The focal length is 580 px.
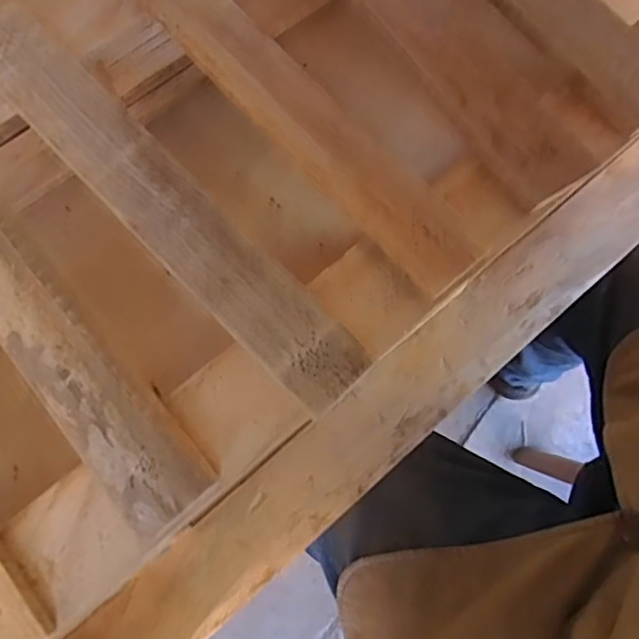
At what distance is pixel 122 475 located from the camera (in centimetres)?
30.2

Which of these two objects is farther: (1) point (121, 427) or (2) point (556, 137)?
(2) point (556, 137)

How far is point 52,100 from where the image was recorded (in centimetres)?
35.5

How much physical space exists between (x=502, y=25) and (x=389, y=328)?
0.781 feet

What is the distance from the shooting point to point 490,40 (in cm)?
40.1

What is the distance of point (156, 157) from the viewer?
0.351 m

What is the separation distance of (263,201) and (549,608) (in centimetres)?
36.0

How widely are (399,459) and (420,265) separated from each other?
0.512ft

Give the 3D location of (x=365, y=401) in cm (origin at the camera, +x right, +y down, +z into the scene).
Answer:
(3.1, 5.8, 43.9)

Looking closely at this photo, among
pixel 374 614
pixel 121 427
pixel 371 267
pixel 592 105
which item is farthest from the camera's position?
pixel 374 614

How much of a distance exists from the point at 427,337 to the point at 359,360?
0.456 ft

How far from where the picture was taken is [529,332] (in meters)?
0.462

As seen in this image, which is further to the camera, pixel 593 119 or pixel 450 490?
pixel 450 490

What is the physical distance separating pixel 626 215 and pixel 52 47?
45.9cm

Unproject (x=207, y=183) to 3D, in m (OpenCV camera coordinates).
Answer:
(-0.102, -0.124, 0.508)

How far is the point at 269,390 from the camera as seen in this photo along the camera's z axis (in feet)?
1.107

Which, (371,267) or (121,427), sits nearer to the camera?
(121,427)

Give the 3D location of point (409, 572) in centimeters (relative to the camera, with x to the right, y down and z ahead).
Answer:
(6.5, 18.9, 47.0)

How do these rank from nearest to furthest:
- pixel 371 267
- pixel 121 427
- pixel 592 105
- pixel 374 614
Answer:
pixel 121 427
pixel 371 267
pixel 592 105
pixel 374 614

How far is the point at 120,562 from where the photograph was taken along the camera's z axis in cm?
30.8

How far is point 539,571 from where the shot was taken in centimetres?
41.7

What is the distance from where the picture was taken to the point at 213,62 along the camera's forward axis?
0.373 m

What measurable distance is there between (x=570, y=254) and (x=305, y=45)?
0.973ft
